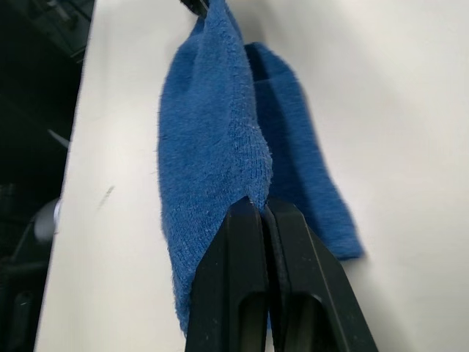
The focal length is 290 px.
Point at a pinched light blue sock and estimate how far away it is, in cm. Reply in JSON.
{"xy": [214, 153], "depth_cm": 12.7}
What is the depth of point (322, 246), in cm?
7.0
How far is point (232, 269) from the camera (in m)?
0.061
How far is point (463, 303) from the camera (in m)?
0.106
